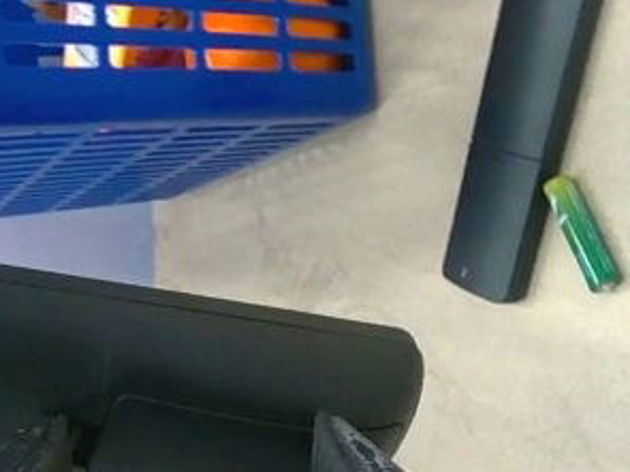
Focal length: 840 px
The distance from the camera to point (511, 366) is 34.0 centimeters.
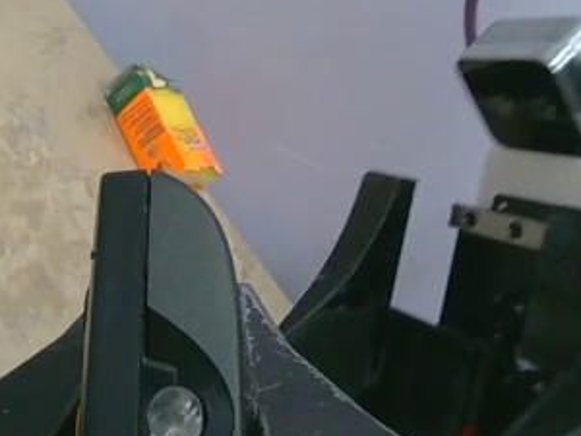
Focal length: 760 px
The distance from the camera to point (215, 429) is 6.2 centimeters.
